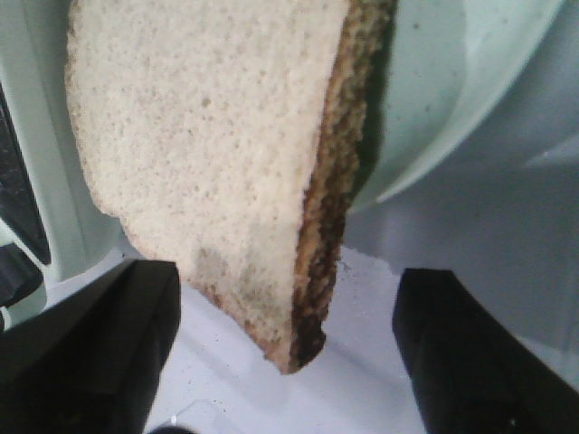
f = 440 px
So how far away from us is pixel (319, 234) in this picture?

11 cm

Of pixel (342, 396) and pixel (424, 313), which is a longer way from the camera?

Pixel (342, 396)

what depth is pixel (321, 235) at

11 cm

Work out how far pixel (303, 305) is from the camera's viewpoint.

11 cm

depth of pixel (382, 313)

15 cm

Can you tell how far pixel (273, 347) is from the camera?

12 cm

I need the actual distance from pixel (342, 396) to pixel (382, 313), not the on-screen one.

5 cm

